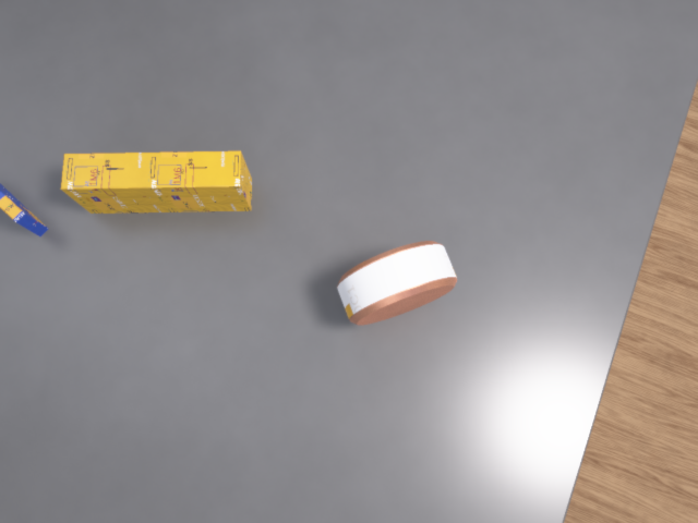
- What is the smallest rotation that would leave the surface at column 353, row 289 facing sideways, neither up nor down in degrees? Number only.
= 37
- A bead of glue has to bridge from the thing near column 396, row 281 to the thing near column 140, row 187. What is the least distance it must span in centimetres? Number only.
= 10.1
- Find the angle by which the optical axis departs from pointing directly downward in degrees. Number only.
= 14
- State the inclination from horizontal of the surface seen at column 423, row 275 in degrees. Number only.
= 19
